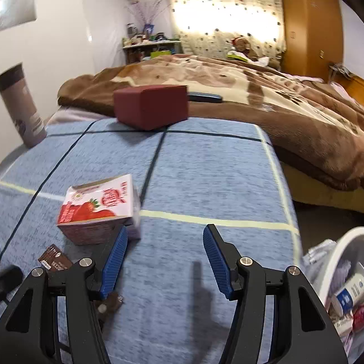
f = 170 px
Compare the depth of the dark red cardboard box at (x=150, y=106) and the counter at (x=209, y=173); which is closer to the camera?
The counter.
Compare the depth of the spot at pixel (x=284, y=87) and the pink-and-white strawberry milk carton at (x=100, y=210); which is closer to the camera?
The pink-and-white strawberry milk carton at (x=100, y=210).
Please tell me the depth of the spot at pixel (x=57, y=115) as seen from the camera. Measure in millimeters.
Roughly 465 mm.
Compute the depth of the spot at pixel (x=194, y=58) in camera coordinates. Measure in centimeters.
Roughly 118.2 cm.
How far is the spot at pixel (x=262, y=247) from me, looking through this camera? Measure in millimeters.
Roughly 133 mm.
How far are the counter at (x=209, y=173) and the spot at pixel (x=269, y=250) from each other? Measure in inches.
Roughly 4.3 in.
